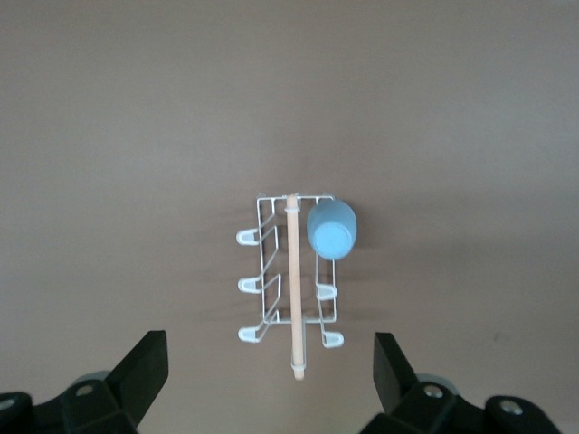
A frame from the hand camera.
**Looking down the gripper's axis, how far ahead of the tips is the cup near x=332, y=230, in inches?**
11.7in

